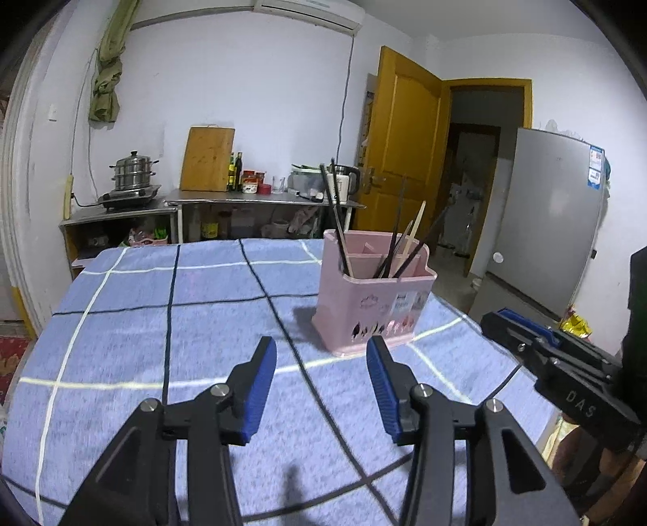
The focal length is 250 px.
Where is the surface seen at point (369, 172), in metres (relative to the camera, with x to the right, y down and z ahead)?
(0.332, -0.707, 1.534)

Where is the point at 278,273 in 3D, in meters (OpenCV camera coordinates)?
(-0.085, -0.009, 0.502)

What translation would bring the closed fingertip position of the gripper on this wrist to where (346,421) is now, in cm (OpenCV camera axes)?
(2.7, 10.9, 9.0)

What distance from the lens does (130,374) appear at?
209 mm

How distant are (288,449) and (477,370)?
0.944ft

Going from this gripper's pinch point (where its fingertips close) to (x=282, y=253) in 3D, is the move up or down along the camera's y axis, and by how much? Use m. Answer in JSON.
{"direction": "up", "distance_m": 0.096}

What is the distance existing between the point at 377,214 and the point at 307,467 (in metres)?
1.716

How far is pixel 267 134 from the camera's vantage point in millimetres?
1481

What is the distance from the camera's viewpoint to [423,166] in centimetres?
170.8

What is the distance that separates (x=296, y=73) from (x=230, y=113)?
0.565 metres

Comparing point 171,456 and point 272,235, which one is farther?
point 272,235

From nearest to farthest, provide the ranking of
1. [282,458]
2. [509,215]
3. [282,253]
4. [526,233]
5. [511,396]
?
1. [282,458]
2. [511,396]
3. [282,253]
4. [526,233]
5. [509,215]

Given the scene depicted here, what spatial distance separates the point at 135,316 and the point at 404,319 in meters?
0.399

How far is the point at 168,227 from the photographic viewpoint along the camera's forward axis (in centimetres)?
112.5

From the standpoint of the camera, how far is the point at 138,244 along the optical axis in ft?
3.355

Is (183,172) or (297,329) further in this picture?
(183,172)

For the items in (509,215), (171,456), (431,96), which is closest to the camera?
(171,456)

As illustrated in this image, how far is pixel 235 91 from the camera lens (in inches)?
49.04

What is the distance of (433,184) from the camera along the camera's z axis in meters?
1.835

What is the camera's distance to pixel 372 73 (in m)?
1.508

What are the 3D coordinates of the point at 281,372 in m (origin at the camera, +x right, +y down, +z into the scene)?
(-0.045, 0.109, 0.271)

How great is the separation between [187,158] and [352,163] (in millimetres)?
1240

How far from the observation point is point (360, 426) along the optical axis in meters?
0.215

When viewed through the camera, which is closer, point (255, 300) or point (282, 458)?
point (282, 458)

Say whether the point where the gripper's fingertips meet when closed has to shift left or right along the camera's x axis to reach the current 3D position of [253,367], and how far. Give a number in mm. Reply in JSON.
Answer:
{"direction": "left", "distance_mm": 26}

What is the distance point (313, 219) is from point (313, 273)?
4.203 ft

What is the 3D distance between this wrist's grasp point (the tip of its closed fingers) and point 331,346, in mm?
195
